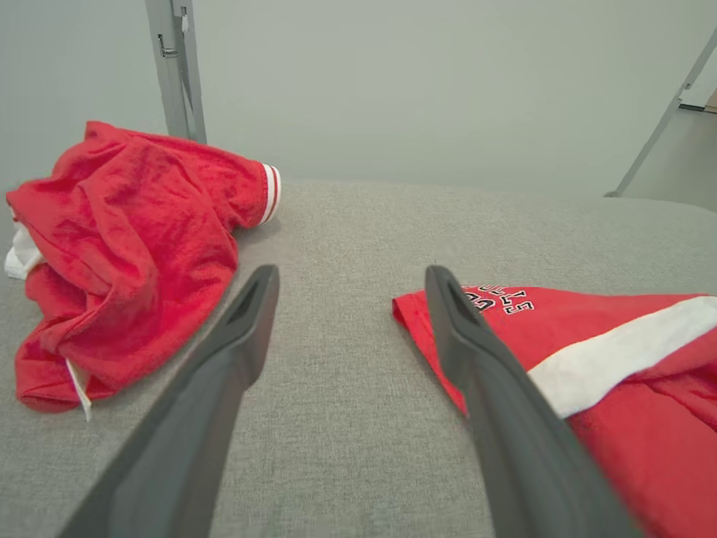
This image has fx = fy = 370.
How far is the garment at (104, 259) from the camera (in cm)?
23.4
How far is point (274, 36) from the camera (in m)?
0.57
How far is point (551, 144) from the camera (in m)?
0.74
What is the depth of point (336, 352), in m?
0.25
